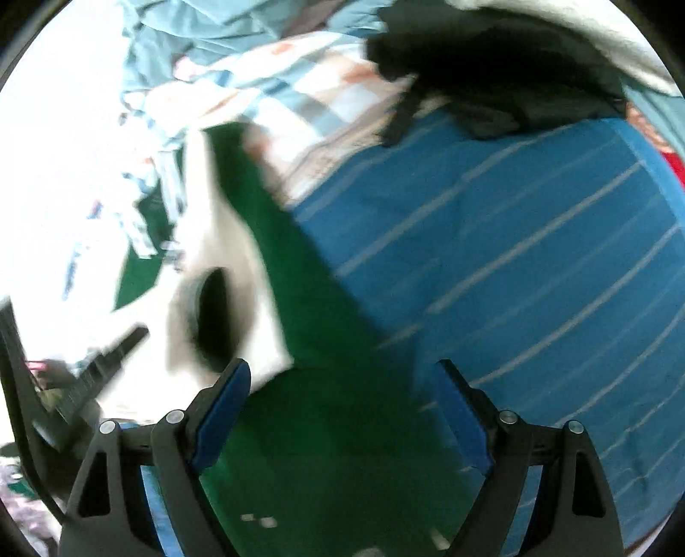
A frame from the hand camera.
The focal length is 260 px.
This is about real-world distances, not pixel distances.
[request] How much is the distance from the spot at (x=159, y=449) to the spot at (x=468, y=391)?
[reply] 4.0 inches
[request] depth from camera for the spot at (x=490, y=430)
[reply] 2.4 inches
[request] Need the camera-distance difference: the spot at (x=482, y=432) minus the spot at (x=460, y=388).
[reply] -1.0 inches
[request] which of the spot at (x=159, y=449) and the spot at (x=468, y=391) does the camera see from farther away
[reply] The spot at (x=468, y=391)
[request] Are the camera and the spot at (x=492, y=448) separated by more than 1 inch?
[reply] Yes
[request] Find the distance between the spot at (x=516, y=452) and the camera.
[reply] 2.0 inches
